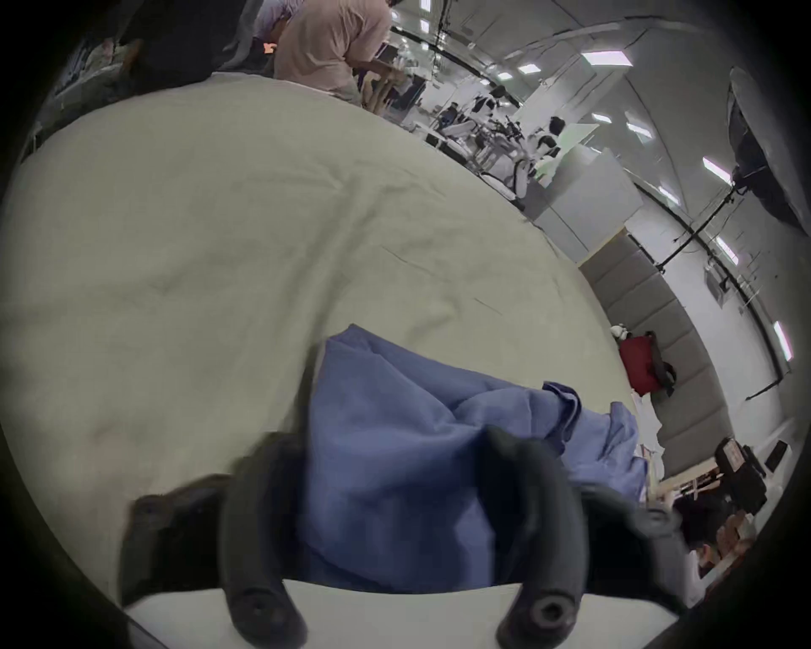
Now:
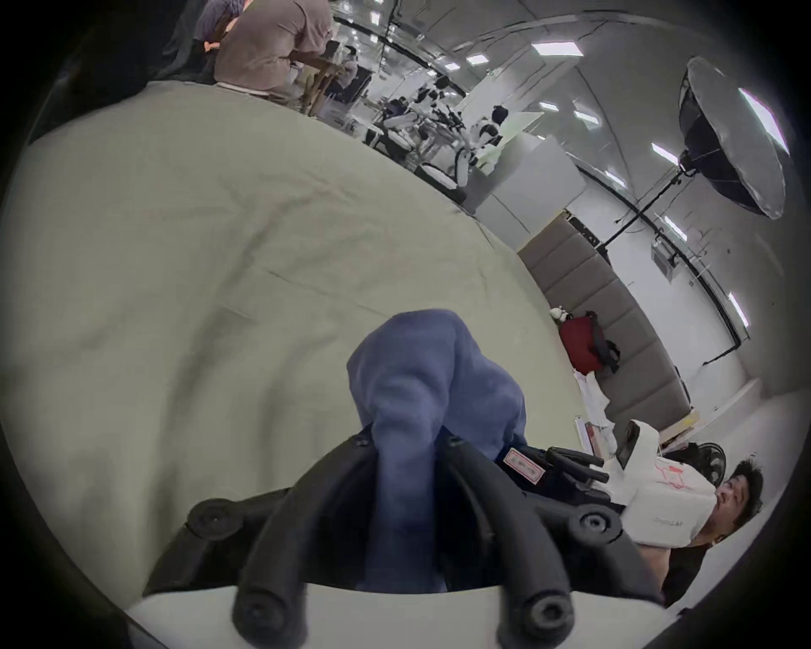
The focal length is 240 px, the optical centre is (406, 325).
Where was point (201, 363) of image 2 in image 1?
[316, 325]
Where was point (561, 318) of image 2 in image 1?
[622, 337]
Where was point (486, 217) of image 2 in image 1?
[548, 230]
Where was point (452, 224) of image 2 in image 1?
[524, 231]
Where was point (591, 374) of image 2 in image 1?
[647, 396]
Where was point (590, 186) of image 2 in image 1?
[646, 203]
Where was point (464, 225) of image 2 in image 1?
[534, 234]
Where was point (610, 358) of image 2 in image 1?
[667, 380]
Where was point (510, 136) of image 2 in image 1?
[567, 148]
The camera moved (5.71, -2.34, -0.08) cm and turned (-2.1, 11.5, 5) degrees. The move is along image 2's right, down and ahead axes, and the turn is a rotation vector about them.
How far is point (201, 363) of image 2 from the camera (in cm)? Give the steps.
Same point in image 1: (316, 325)
Lens distortion: too large to triangulate
Depth ≈ 11.6 cm
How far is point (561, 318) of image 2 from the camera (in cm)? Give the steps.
Same point in image 1: (622, 337)
Lens distortion: too large to triangulate
Depth ≈ 85.1 cm
